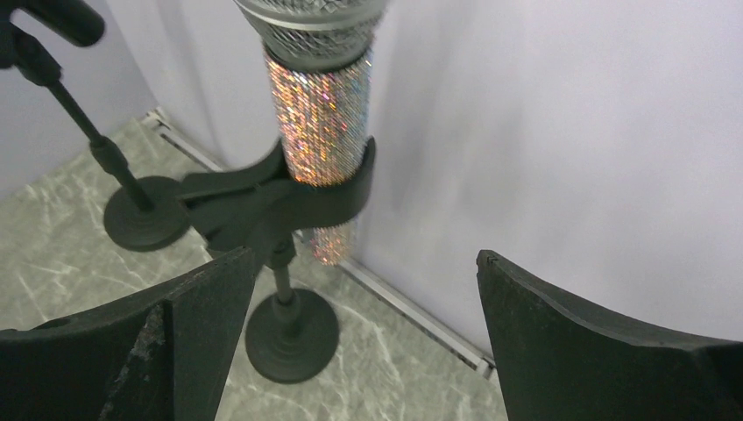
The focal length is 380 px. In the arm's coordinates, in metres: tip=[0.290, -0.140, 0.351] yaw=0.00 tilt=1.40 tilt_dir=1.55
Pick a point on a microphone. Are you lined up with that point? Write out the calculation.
Microphone: at (315, 32)
Going straight down, the gripper lands at: (341, 373)
Error right in the picture ≈ -0.020 m
Error up in the picture ≈ 0.036 m
Picture right, in the arm's axes = (cos(yaw), sin(yaw)) = (cos(0.00), sin(0.00)) = (1.000, 0.000)
Picture up, in the arm's axes = (-sin(yaw), cos(yaw)) = (0.000, 1.000)
Move = error right · picture right + error up · picture up = -0.020 · (1.000, 0.000) + 0.036 · (0.000, 1.000) = (-0.020, 0.036) m
Goal = tip + move = (0.290, -0.140) + (-0.020, 0.036) = (0.270, -0.104) m
Distance to move = √((-0.020)² + 0.036²) = 0.041 m
Lined up (within 0.02 m)? 0.041 ≥ 0.02, so no
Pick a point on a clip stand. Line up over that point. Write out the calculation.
Clip stand: at (145, 218)
Going straight down, the gripper lands at: (341, 373)
Error right in the picture ≈ -0.262 m
Error up in the picture ≈ 0.175 m
Picture right, in the arm's axes = (cos(yaw), sin(yaw)) = (cos(0.00), sin(0.00)) = (1.000, 0.000)
Picture up, in the arm's axes = (-sin(yaw), cos(yaw)) = (0.000, 1.000)
Move = error right · picture right + error up · picture up = -0.262 · (1.000, 0.000) + 0.175 · (0.000, 1.000) = (-0.262, 0.175) m
Goal = tip + move = (0.290, -0.140) + (-0.262, 0.175) = (0.028, 0.035) m
Distance to move = √((-0.262)² + 0.175²) = 0.315 m
Lined up already (within 0.02 m)? 0.315 ≥ 0.02, so no
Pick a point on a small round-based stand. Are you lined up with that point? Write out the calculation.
Small round-based stand: at (293, 331)
Going straight down, the gripper lands at: (341, 373)
Error right in the picture ≈ -0.059 m
Error up in the picture ≈ 0.042 m
Picture right, in the arm's axes = (cos(yaw), sin(yaw)) = (cos(0.00), sin(0.00)) = (1.000, 0.000)
Picture up, in the arm's axes = (-sin(yaw), cos(yaw)) = (0.000, 1.000)
Move = error right · picture right + error up · picture up = -0.059 · (1.000, 0.000) + 0.042 · (0.000, 1.000) = (-0.059, 0.042) m
Goal = tip + move = (0.290, -0.140) + (-0.059, 0.042) = (0.231, -0.098) m
Distance to move = √((-0.059)² + 0.042²) = 0.072 m
Lined up (within 0.02 m)? 0.072 ≥ 0.02, so no
